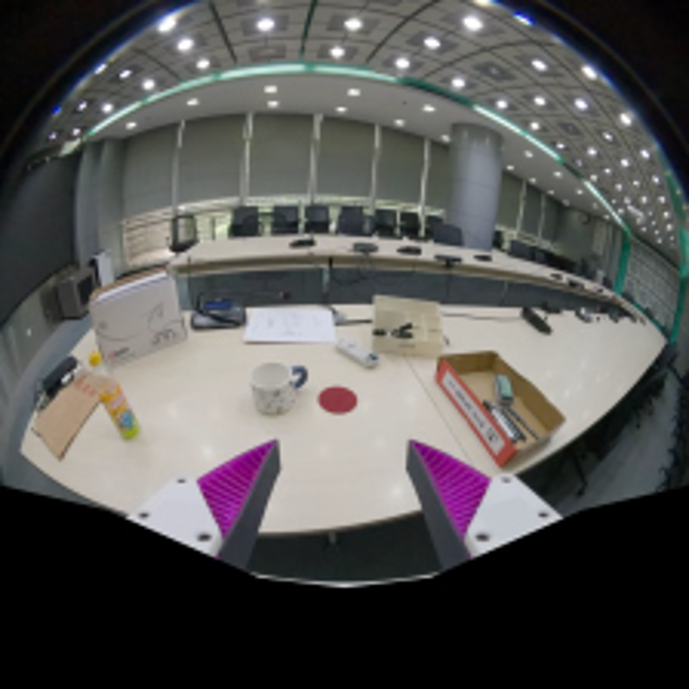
Prompt: What's the range from the camera to the open cardboard box at (499, 404) (cm)?
Response: 60.2 centimeters, roughly.

Prompt: From the camera, how far is the white cup at (281, 389) (cm)?
Response: Estimated at 52.4 centimeters.

Prompt: Which sits closer to the camera, the pale table at (370, 432) or the spot at pixel (167, 158), in this frame?
Response: The pale table at (370, 432) sits closer.

Prompt: Guess how far the spot at pixel (515, 195) is from the lens. Report lengths in cm.
Response: 616.0 centimeters from the camera.

Prompt: I need to know: is the red disc at (339, 398) nearer the camera than the spot at pixel (370, 438) is? True or false?
Response: false

Prompt: Tell me the distance between the pale table at (370, 432) and the white cup at (281, 389). Report lengths in cm.
Response: approx 20.4 centimeters

Prompt: Which of the spot at pixel (367, 465) or the spot at pixel (469, 373) is the shorter distance from the camera?
Response: The spot at pixel (367, 465), by the look of it.

